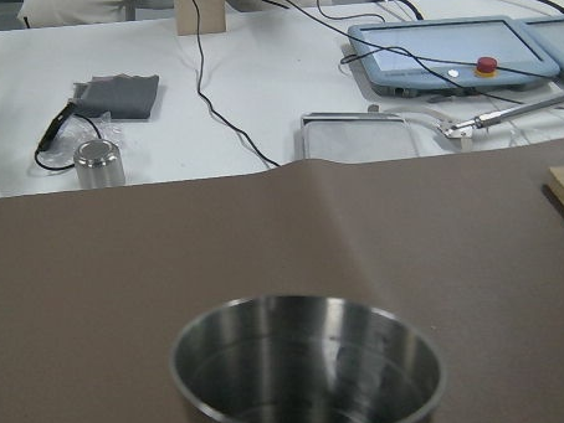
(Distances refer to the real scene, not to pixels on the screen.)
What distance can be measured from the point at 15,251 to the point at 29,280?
0.137 ft

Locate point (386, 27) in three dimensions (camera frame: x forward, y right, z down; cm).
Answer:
(103.6, 18.5, -32.5)

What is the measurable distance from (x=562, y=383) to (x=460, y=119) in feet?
1.662

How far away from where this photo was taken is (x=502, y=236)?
518 millimetres

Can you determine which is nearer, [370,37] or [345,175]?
[345,175]

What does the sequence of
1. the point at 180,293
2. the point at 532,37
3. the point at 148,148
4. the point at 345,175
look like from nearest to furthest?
the point at 180,293 < the point at 345,175 < the point at 148,148 < the point at 532,37

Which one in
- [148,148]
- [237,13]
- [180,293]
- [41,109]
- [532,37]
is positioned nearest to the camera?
[180,293]

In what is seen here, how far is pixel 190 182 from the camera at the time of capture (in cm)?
56.7

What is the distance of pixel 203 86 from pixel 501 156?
504 millimetres

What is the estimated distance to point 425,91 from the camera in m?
0.913

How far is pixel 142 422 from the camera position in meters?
0.371

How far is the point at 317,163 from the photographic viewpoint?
583mm

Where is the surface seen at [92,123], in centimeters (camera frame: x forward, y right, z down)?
(82.3, -27.5, -12.8)

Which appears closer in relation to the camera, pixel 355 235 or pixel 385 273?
pixel 385 273

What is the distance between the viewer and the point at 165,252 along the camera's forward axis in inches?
19.38

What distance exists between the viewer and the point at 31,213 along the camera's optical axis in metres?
0.526

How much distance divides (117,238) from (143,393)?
0.162 m

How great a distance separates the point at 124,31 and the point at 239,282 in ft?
2.611

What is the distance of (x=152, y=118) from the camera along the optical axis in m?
0.856

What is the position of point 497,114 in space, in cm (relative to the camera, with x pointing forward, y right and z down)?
(83.4, 30.2, -13.6)

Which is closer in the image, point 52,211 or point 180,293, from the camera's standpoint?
point 180,293

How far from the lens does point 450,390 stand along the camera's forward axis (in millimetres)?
398

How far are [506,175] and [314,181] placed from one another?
18.9 centimetres
